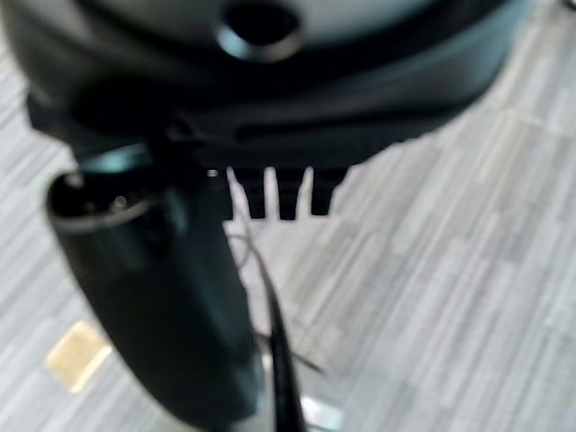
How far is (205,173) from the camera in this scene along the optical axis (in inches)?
2.79

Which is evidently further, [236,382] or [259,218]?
[259,218]

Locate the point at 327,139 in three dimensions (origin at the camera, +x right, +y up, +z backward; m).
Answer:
(0.009, 0.020, -0.064)

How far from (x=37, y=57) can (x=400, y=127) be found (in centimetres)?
7.1

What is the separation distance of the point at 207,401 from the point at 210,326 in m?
0.029

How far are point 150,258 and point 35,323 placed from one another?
97.0 cm

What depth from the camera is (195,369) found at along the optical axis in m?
0.069

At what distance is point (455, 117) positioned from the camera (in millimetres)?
61

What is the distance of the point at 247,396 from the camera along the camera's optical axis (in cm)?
8.3

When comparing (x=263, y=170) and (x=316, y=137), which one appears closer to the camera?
(x=316, y=137)

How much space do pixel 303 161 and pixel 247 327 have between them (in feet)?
0.168

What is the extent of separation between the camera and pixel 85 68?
0.156 feet

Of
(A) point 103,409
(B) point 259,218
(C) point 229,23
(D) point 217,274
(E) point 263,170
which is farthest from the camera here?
(A) point 103,409

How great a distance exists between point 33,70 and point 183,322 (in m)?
0.057

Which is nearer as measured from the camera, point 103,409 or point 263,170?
point 263,170

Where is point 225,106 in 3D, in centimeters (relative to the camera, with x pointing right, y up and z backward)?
(-1.2, 2.3, -5.3)

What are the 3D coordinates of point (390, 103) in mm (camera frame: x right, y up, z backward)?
(21, 24, -55)

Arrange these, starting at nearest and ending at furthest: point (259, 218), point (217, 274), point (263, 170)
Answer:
point (217, 274) < point (263, 170) < point (259, 218)

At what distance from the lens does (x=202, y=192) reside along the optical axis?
0.067 metres

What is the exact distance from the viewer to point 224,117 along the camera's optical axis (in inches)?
2.18

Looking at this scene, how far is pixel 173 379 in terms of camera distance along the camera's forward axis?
0.223ft

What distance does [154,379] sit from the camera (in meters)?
0.067

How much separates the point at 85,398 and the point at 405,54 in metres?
0.931
